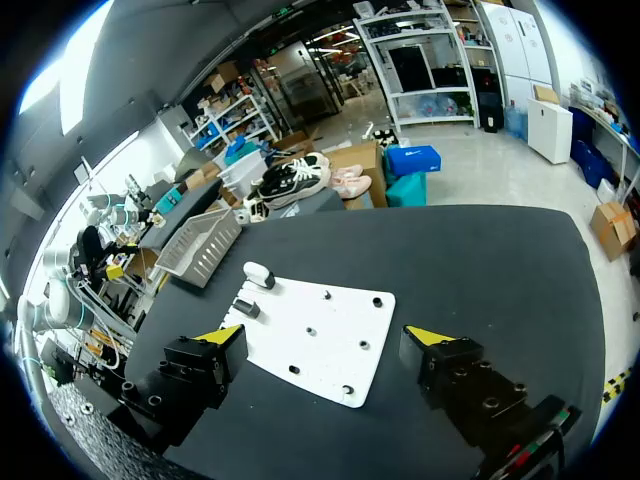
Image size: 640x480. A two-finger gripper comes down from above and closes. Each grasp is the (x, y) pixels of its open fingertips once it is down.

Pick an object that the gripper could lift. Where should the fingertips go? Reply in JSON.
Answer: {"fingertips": [[243, 324], [256, 297]]}

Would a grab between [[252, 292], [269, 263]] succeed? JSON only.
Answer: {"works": true}

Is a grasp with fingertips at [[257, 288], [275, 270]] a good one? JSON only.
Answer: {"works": true}

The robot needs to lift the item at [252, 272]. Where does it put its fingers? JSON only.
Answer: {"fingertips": [[252, 290], [269, 265]]}

